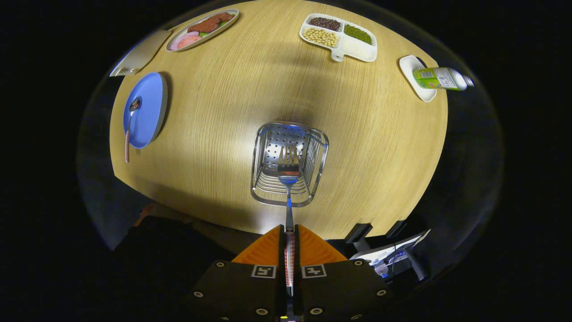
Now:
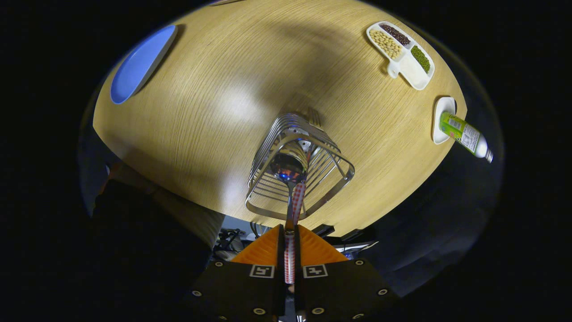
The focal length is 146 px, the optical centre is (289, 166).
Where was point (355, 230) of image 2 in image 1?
[397, 223]
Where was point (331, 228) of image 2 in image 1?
[369, 226]
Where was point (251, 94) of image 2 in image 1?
[243, 119]
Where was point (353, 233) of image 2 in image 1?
[396, 226]
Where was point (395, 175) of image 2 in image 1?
[406, 147]
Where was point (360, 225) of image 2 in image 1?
[400, 215]
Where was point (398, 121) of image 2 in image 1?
[374, 95]
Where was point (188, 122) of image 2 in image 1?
[204, 153]
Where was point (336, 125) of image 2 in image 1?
[319, 119]
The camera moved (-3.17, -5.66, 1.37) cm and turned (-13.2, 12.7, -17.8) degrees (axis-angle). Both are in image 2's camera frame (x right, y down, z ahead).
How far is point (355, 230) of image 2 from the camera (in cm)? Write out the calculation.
In image 1: (397, 223)
Lens distortion: too large to triangulate
Estimated depth: about 41.9 cm
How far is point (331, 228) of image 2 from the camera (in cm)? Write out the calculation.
In image 1: (369, 226)
Lens distortion: too large to triangulate
Estimated depth: about 36.8 cm
